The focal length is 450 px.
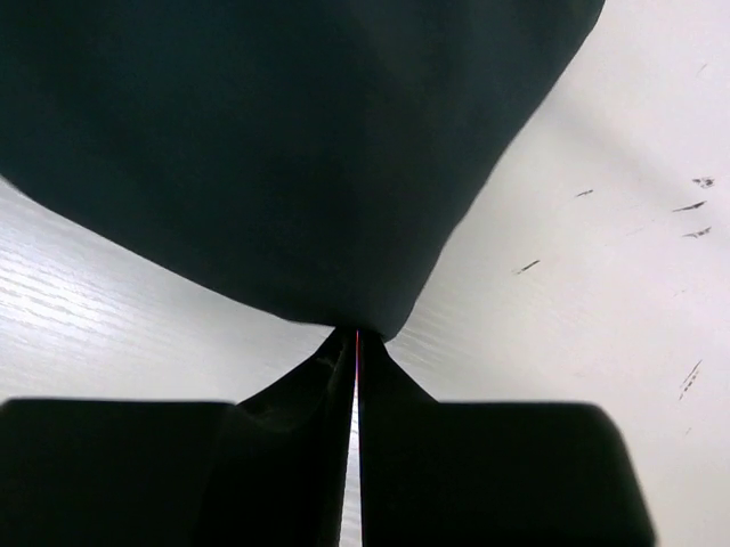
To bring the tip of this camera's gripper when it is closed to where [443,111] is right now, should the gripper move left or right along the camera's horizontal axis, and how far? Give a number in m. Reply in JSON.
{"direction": "right", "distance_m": 0.028}

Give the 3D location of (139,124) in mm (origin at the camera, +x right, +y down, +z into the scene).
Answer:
(-67, -42, 127)

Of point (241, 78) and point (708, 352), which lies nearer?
point (241, 78)

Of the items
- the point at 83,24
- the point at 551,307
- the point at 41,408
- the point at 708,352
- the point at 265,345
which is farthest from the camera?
the point at 708,352

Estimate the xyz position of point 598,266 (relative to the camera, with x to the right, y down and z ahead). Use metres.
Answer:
(0.094, -0.002, 0.189)

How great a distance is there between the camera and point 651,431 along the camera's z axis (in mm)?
224

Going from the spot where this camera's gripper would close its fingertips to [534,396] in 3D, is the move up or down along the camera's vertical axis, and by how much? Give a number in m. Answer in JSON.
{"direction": "down", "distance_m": 0.037}

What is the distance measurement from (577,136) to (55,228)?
0.595ft

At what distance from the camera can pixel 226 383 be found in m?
0.161

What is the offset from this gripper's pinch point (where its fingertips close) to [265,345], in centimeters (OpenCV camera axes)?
(-3.4, 0.8, 1.1)

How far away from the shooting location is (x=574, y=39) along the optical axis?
0.505 feet

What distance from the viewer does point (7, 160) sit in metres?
0.121

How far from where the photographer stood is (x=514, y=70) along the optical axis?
146 millimetres

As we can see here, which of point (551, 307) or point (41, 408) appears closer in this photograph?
point (41, 408)

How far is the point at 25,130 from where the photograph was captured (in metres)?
0.120

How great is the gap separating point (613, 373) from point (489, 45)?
0.155 m

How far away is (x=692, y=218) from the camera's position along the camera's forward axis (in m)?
0.194

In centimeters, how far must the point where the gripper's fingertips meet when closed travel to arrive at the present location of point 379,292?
1.6

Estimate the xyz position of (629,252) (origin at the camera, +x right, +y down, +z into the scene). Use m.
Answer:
(0.109, -0.008, 0.191)

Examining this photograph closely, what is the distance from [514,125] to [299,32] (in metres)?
0.078

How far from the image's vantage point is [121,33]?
0.120m

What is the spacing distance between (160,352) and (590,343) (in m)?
0.176

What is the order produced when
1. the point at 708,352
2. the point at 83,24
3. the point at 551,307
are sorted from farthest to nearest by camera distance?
the point at 708,352 → the point at 551,307 → the point at 83,24

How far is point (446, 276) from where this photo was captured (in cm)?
17.2

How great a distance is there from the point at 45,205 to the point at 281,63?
80mm

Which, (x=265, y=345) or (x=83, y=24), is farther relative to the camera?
(x=265, y=345)

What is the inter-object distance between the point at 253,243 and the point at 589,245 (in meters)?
0.134
